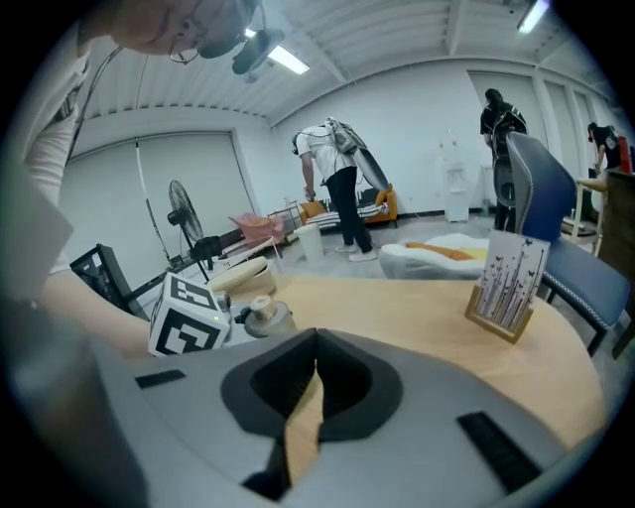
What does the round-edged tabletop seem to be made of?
Light-coloured wood
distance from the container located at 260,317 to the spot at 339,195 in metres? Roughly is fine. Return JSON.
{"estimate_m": 1.3}
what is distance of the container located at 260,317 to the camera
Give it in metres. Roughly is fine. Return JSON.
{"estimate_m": 0.2}
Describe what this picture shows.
A fisheye view from above a gripper's dark jaws shows a wooden table with a card in a stand and a cube with black-and-white markers, in a white room with several people, a blue chair, a standing fan and an orange sofa.
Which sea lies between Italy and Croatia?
The Adriatic Sea
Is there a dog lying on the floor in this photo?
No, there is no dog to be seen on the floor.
